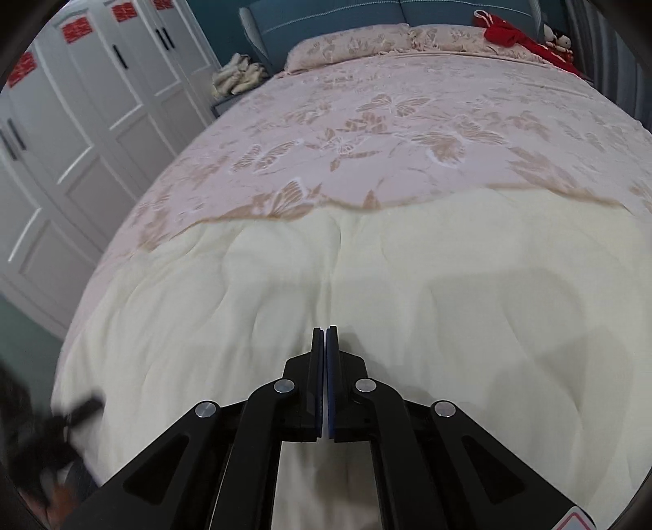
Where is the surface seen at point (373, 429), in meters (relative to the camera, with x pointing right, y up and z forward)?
(0.013, -0.046, 0.063)

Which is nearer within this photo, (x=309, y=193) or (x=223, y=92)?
(x=309, y=193)

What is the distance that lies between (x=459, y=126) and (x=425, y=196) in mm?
189

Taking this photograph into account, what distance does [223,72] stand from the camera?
1.218 meters

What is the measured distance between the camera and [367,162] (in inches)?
11.61

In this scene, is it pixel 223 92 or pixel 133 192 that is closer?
pixel 133 192

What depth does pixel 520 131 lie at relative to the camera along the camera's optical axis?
25.8cm

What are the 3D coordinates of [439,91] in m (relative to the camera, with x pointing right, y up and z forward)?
(0.240, 0.391, 0.399)

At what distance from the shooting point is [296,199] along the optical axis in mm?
292

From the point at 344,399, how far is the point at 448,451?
0.038m

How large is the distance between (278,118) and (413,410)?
0.640 m

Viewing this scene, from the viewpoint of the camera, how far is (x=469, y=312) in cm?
13.1

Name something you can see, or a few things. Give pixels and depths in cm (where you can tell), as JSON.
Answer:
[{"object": "blue headboard", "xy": [326, 16]}, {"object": "garment", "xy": [366, 294]}, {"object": "bed", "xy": [407, 135], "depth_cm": 31.2}, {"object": "red cloth", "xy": [509, 32]}]

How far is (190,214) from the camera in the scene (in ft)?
1.185

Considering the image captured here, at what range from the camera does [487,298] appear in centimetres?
13.1

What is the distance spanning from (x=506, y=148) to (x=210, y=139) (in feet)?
2.447

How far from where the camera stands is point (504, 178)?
21.4cm

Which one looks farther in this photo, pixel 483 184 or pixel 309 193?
pixel 309 193
